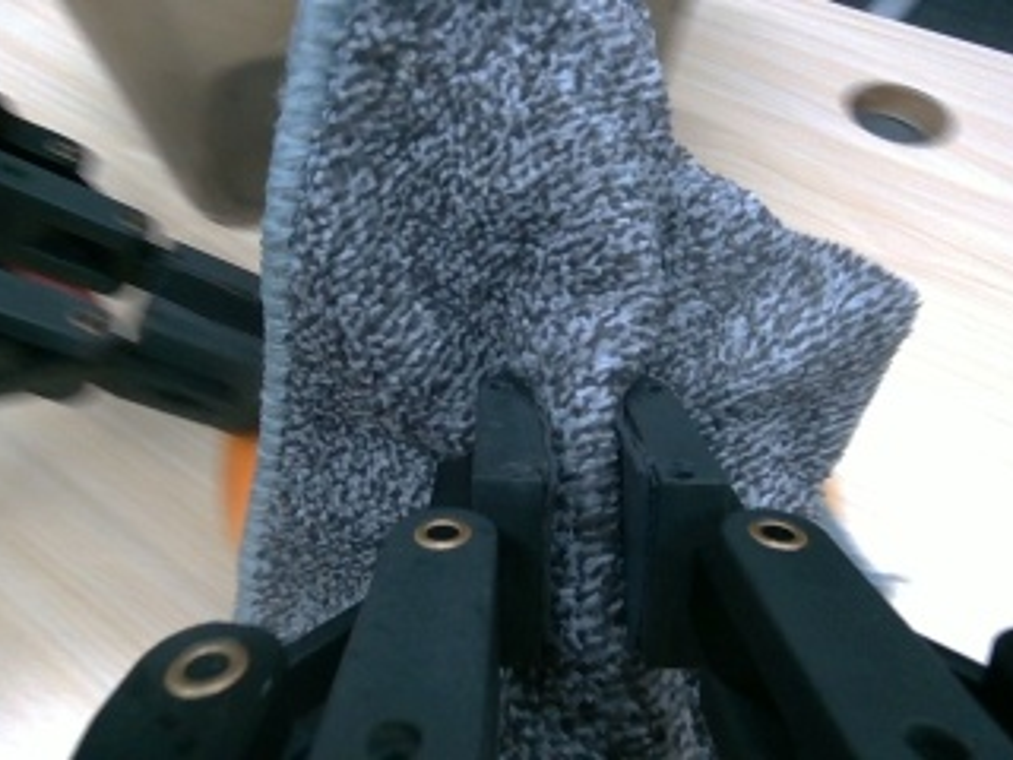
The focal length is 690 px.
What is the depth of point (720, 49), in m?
0.361
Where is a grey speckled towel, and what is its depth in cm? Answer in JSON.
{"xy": [501, 232], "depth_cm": 9.9}
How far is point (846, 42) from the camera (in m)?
0.366
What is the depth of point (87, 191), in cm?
15.3
